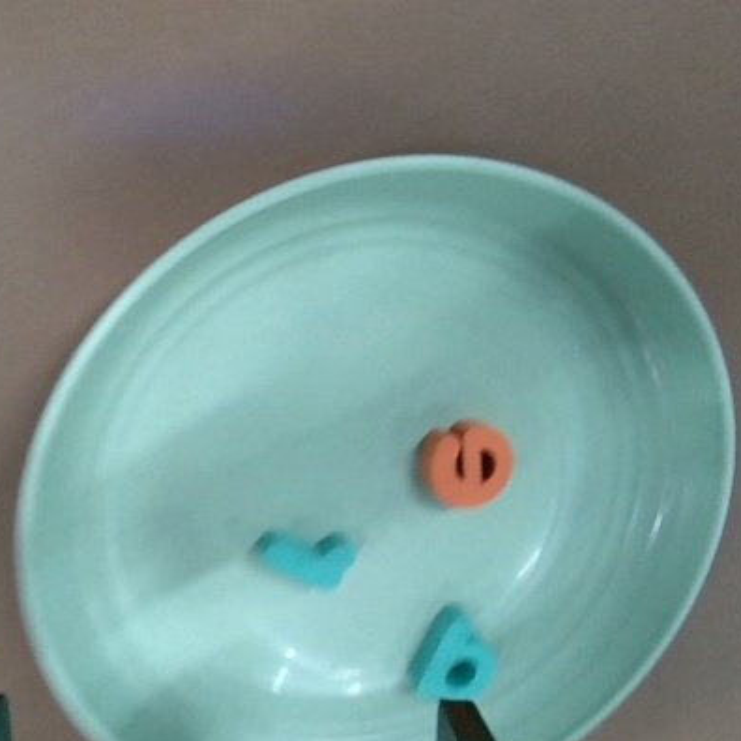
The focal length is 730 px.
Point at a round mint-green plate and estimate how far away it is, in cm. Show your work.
Location: (375, 304)
Edge pixels: (32, 641), (716, 343)
Size in pixels = √((716 − 32)² + (641 − 343)²) = 746 px
Real size ≈ 19.4 cm
Depth = focal length × real size ÷ size in pixels = 730 × 19.4 ÷ 746 = 19.0 cm
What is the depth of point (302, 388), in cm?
19.6
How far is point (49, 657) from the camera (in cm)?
18.6
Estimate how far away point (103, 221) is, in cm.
17.8
